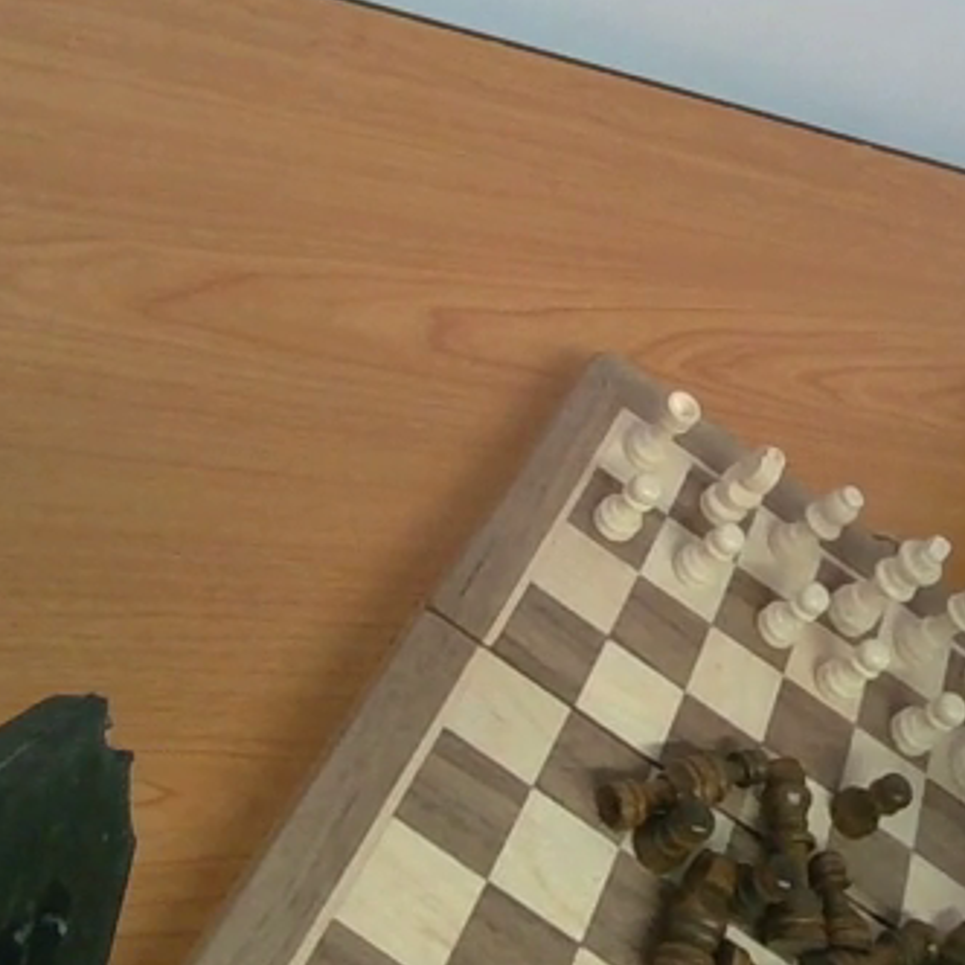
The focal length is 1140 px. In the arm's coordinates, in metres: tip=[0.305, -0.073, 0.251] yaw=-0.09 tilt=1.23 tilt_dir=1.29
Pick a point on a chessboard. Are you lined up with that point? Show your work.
Chessboard: at (446, 899)
Where the gripper would land if it went straight down: below the picture
Gap right in the picture: about 0.062 m
Gap up in the picture: about 0.058 m
Picture right, in the arm's axes = (cos(yaw), sin(yaw)) = (cos(-0.09), sin(-0.09)) = (0.996, -0.090)
Picture up, in the arm's axes = (-sin(yaw), cos(yaw)) = (0.090, 0.996)
Move = gap right * picture right + gap up * picture up = 0.062 * (0.996, -0.090) + 0.058 * (0.090, 0.996) = (0.067, 0.052) m
New position = tip + move = (0.305, -0.073) + (0.067, 0.052) = (0.372, -0.021) m
Length of the move = sqrt(0.067^2 + 0.052^2) = 0.085 m
Lined up (within 0.02 m)? 0.085 >= 0.02, so no
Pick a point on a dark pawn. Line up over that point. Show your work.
Dark pawn: at (678, 832)
Where the gripper would land if it went straight down: below the picture
Gap right in the picture: about 0.120 m
Gap up in the picture: about 0.077 m
Picture right, in the arm's axes = (cos(yaw), sin(yaw)) = (cos(-0.09), sin(-0.09)) = (0.996, -0.090)
Picture up, in the arm's axes = (-sin(yaw), cos(yaw)) = (0.090, 0.996)
Move = gap right * picture right + gap up * picture up = 0.120 * (0.996, -0.090) + 0.077 * (0.090, 0.996) = (0.126, 0.066) m
New position = tip + move = (0.305, -0.073) + (0.126, 0.066) = (0.431, -0.007) m
Length of the move = sqrt(0.126^2 + 0.066^2) = 0.142 m
Already lined up (within 0.02 m)? 0.142 >= 0.02, so no
